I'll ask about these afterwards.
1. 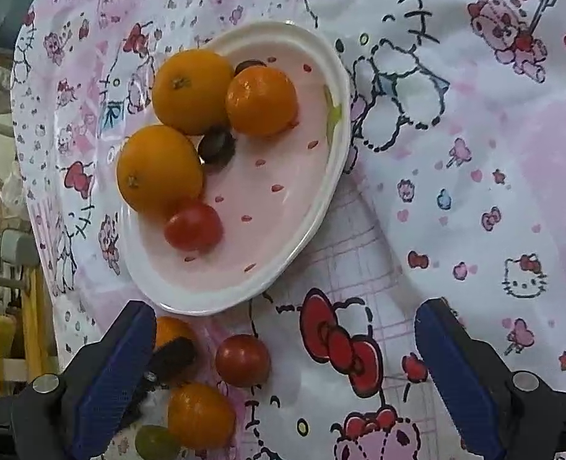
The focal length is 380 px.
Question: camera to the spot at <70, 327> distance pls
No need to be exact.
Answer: Roughly 316 mm.

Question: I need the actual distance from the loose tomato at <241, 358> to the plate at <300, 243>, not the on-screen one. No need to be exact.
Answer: About 76 mm.

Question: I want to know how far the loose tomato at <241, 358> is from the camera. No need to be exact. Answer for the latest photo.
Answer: Maybe 198 mm.

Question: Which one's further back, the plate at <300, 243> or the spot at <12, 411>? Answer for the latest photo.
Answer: The plate at <300, 243> is the more distant one.

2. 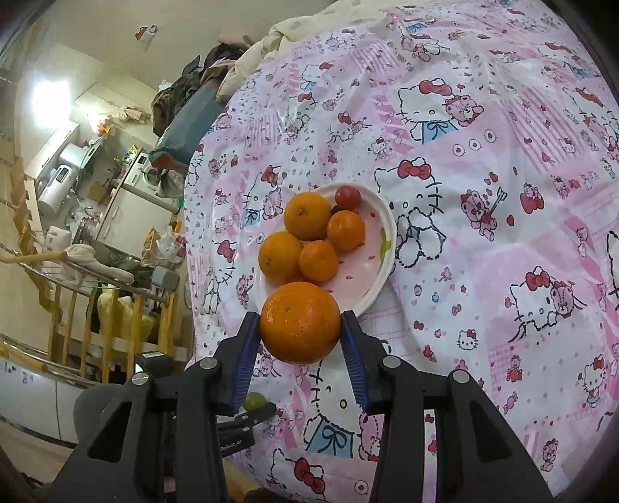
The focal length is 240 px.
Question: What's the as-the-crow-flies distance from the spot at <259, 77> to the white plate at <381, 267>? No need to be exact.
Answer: Just about 700 mm.

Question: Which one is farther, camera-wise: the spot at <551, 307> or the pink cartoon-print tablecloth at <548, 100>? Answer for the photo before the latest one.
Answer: The pink cartoon-print tablecloth at <548, 100>, it's more distant.

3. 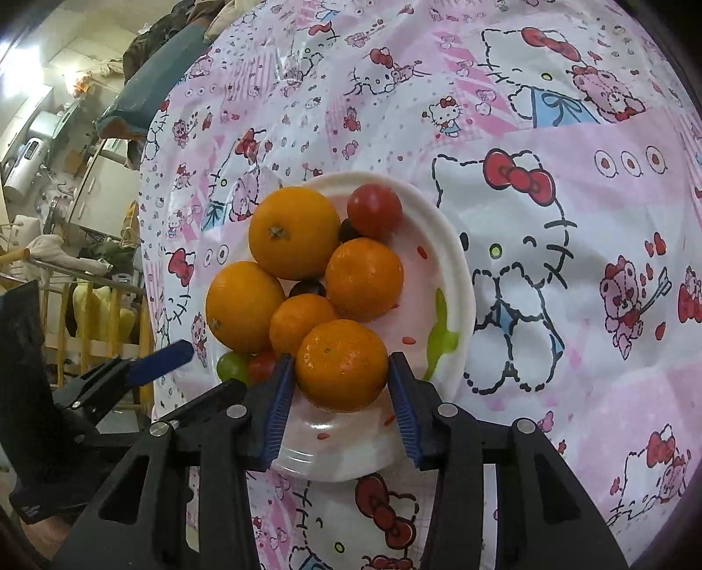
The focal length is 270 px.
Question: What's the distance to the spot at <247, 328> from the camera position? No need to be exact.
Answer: I'd estimate 156 mm.

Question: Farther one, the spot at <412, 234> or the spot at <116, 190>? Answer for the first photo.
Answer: The spot at <116, 190>.

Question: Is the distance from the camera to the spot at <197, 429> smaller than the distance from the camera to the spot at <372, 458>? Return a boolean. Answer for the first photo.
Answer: false

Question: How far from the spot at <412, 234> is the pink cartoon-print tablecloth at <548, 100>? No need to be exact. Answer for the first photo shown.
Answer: 93 mm or so.

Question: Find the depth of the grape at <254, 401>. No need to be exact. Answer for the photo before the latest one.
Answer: Its depth is about 245 mm.

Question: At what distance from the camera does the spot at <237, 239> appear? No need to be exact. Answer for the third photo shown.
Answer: 230 mm.

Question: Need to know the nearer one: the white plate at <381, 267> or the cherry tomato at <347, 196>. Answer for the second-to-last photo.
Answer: That would be the white plate.

